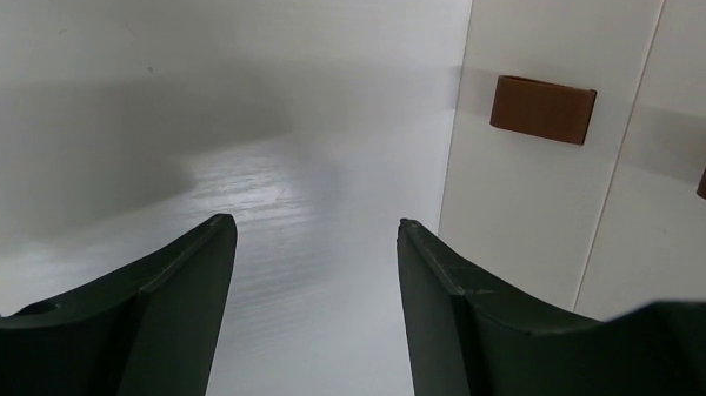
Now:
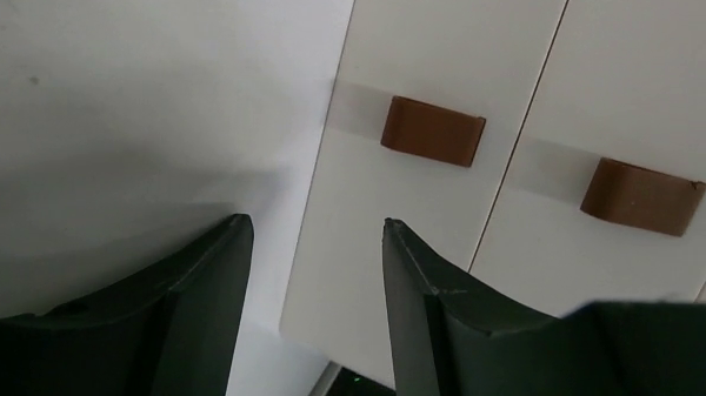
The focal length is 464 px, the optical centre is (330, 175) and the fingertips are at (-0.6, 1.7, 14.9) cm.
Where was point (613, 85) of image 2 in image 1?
out of view
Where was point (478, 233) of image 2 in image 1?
[594, 219]
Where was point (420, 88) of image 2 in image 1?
[529, 66]
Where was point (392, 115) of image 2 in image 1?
[498, 94]
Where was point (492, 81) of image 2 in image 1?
[601, 51]
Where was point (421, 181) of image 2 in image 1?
[537, 161]
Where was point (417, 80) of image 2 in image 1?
[527, 58]
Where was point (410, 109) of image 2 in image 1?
[513, 87]
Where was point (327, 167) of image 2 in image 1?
[459, 151]
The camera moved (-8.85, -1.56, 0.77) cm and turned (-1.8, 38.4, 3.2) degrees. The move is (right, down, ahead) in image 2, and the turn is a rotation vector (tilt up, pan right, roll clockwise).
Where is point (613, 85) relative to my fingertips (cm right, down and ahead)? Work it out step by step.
Match in image 1: out of view, so can't triangulate
Estimated depth ≈ 16.1 cm
Right of the camera = (x - centre x) × depth / focal length = (613 - 330) × 16.1 / 464 = 9.8 cm
Down from the camera = (y - centre y) × depth / focal length = (85 - 175) × 16.1 / 464 = -3.1 cm
From the fingertips = (right, down, depth) - fingertips = (9.8, -3.1, 16.1) - (-0.6, 1.7, 14.9) = (10.4, -4.8, 1.2) cm
Between the fingers? no
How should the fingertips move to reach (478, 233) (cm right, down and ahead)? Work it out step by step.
Match in image 1: (594, 219)
Lens distortion: small
Corrected for the turn = (594, 219) rotated by (1.8, -38.4, -3.2) degrees = (260, 195)
Parallax in x = 260 - 478 = -218 px
Pixels from centre = 260 - 330 = -70 px
Depth = (focal length × move right - pixels from centre × move ahead) / parallax = (464 × (-8.85) - (-70) × 0.77) / (-218) = (-4106.4 - (-53.9)) / (-218) = -4052.5 / (-218) = 18.6 cm
Right of the camera = (x - centre x) × depth / focal length = (478 - 330) × 18.6 / 464 = 5.9 cm
Down from the camera = (y - centre y) × depth / focal length = (233 - 175) × 18.6 / 464 = 2.3 cm
From the fingertips = (right, down, depth) - fingertips = (5.9, 2.3, 18.6) - (-0.6, 1.7, 14.9) = (6.5, 0.6, 3.7) cm
Between the fingers? no
